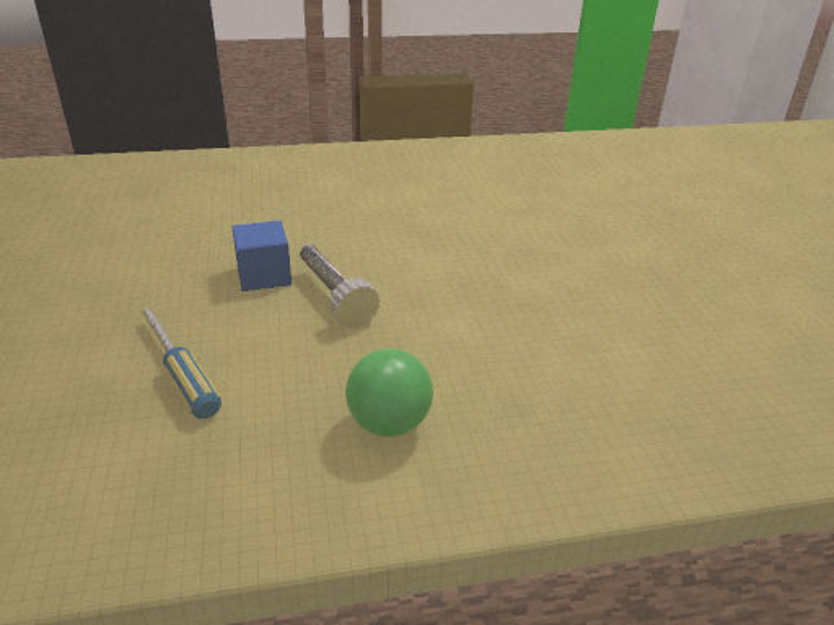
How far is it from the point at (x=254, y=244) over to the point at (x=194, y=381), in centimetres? Approx. 14.9 centimeters.
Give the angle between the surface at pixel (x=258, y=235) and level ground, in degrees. Approx. 0 deg.
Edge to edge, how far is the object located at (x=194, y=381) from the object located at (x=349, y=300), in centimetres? Approx. 10.7 centimeters.
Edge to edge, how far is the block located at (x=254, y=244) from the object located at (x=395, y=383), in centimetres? Approx. 16.1 centimeters.
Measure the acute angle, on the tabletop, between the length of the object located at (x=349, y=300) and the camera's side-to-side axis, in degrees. Approx. 59 deg.
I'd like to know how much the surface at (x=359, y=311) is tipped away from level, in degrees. Approx. 90 deg.
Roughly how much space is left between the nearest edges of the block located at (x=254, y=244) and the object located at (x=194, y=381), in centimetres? Approx. 7.5 centimeters.
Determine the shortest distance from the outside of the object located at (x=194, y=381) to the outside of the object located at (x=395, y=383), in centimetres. Approx. 8.6 centimeters.
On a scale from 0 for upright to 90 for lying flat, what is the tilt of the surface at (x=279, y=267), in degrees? Approx. 0 deg.
